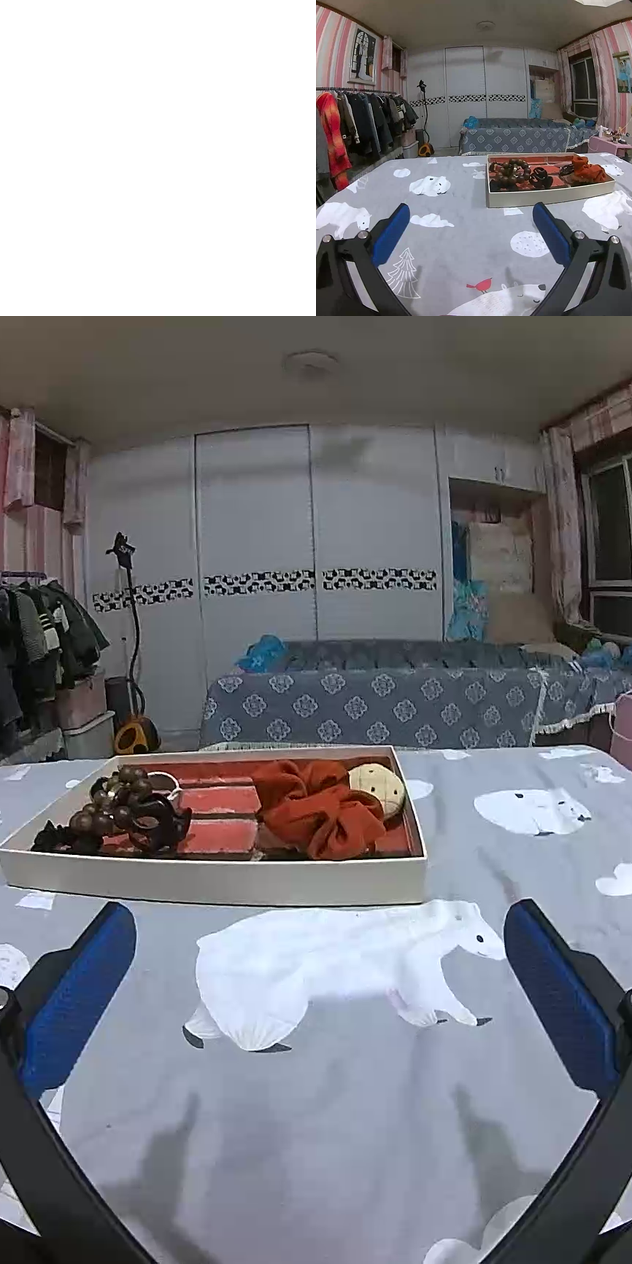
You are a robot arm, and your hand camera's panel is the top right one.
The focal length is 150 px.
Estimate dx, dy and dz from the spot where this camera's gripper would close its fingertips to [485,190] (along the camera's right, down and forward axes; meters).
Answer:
(0.029, 0.040, 0.211)

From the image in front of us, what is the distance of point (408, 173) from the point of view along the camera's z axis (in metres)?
0.44

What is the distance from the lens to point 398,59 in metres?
2.67

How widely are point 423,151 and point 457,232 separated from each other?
3144mm

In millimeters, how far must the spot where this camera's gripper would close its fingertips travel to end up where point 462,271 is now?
106

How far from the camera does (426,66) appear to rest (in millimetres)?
3021

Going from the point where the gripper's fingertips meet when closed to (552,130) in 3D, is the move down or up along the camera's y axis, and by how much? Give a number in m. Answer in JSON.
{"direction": "up", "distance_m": 0.349}

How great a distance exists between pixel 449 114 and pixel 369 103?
220.4 cm

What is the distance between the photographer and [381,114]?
4.978 feet

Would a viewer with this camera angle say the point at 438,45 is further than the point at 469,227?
Yes

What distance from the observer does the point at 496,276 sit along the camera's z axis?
13.7 centimetres

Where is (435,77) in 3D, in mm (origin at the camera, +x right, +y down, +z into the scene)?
(-923, -1942, 3132)

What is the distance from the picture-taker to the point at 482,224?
23.6 centimetres

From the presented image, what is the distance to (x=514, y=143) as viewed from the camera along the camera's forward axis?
158.3 cm

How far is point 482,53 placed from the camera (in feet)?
9.67

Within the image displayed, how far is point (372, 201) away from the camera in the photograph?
0.28m

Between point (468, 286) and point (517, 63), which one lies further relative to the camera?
point (517, 63)

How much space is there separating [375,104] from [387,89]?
133.5 centimetres

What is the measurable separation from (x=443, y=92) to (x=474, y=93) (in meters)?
0.74

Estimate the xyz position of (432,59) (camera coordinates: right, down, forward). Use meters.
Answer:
(-0.996, -2.408, 2.965)

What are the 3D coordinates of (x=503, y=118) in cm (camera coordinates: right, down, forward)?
(69.8, -95.8, 346.1)

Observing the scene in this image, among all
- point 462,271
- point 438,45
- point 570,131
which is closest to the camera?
point 462,271

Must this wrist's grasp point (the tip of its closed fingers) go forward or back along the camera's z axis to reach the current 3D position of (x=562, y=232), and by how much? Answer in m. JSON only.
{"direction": "back", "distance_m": 0.066}

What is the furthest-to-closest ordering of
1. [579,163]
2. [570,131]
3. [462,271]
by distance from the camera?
[570,131]
[579,163]
[462,271]

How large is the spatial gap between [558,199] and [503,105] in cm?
342.6

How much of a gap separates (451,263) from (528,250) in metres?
0.11
